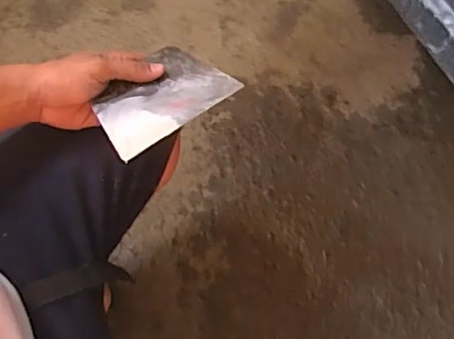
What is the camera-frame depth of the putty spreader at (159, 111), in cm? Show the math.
Opposite edges: (120, 159), (240, 81)
Physical span across the view ≈ 14.4 cm
Apparent span = √((240 − 120)² + (159 − 81)²) = 143 px
Focal length ≈ 550 px
Depth = focal length × physical span / apparent span = 550 × 14.4 / 143 = 55.4 cm
